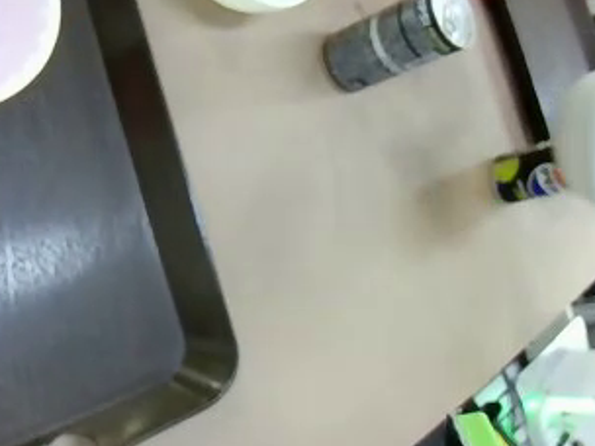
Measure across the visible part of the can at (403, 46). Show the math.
Physical span ≈ 4.8 cm
Edges: (386, 11), (414, 67)
Apparent span = sqrt((414 - 386)^2 + (67 - 11)^2) = 63 px
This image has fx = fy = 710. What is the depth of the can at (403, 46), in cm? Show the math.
Depth = focal length * physical span / apparent span = 710 * 4.8 / 63 = 54.1 cm
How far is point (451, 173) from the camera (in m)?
0.66
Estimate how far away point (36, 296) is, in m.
0.39
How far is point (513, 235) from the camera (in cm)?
71.9
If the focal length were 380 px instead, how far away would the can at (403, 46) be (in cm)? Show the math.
Depth = focal length * physical span / apparent span = 380 * 4.8 / 63 = 29.0 cm
